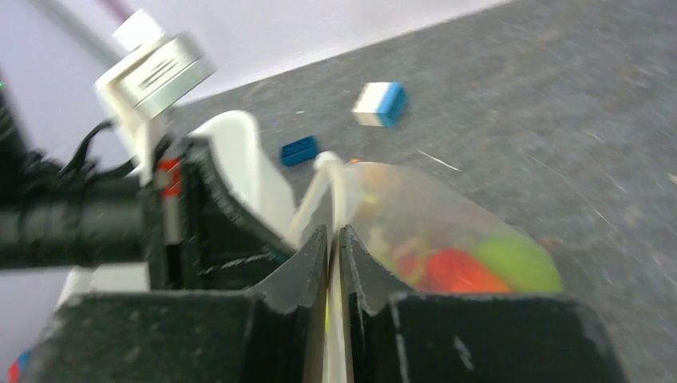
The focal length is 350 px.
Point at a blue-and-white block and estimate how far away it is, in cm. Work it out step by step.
Location: (379, 105)
Opposite edges: (355, 104), (405, 104)
Size in the image = 405 - 355 = 50 px
Actual size ≈ 7.7 cm
Distance from the camera = focal length · actual size / size in the image = 350 · 7.7 / 50 = 53.9 cm
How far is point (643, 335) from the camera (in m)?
0.274
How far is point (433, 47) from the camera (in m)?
0.585
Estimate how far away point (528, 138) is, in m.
0.412
